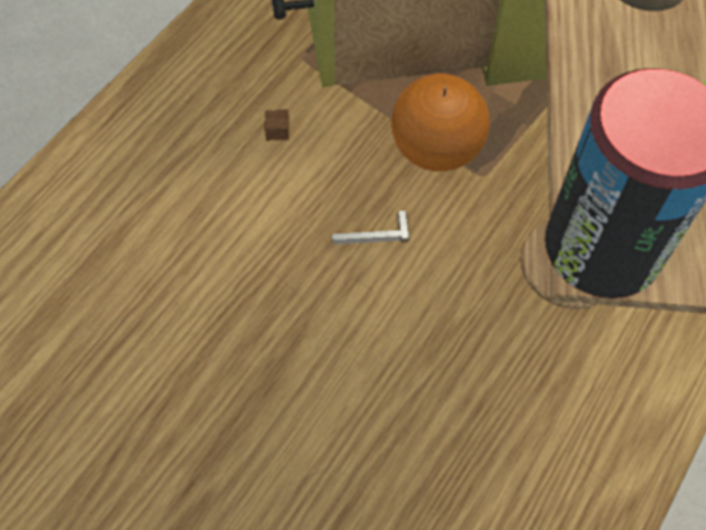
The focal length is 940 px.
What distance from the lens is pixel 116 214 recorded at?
2.584ft

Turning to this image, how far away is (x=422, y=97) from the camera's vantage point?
2.472ft

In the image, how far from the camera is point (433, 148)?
0.754 meters

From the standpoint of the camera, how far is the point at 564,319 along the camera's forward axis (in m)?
0.748

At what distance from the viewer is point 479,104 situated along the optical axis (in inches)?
29.94

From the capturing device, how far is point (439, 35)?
2.625ft

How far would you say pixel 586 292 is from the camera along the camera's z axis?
0.506 metres

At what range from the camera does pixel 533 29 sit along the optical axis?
2.589 ft
